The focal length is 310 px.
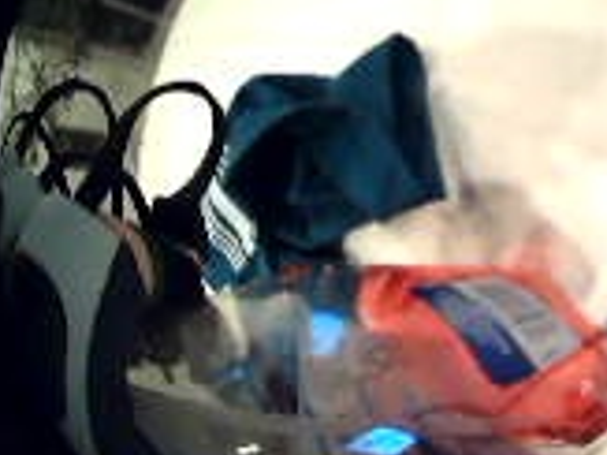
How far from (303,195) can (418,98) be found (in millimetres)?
109

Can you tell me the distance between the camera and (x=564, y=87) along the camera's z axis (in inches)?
4.51

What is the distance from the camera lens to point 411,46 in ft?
0.579

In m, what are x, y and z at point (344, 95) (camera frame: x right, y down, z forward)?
(0.025, -0.093, 0.207)

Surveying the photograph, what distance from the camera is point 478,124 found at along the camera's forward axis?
15.9 cm

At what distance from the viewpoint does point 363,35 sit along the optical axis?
0.214m

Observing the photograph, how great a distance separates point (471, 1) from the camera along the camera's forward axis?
0.149 metres

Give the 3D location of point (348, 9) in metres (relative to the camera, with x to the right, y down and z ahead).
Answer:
(0.020, -0.186, 0.225)

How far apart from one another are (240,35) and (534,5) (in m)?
0.345

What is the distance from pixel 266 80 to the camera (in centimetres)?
22.8

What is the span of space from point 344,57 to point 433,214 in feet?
0.485

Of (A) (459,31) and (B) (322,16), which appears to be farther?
(B) (322,16)

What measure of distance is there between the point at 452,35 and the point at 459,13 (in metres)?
0.019

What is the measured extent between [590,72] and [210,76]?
44.0 centimetres

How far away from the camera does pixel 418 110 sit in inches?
6.83

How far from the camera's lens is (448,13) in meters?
0.163

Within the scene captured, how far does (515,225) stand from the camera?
0.148 meters

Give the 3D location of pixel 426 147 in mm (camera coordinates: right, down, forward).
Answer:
(74, -49, 172)

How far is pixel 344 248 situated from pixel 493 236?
0.370 feet
